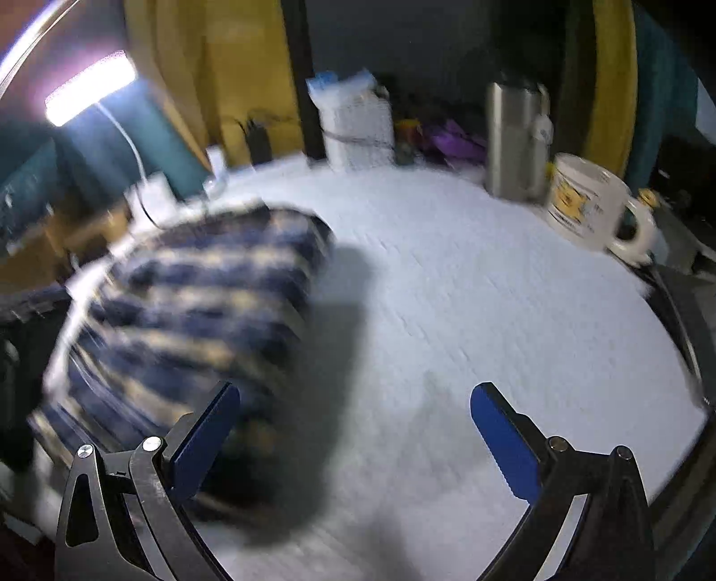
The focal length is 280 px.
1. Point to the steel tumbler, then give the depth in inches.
column 515, row 143, 9.0 inches
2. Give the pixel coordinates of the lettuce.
I don't see the lettuce anywhere in the frame.
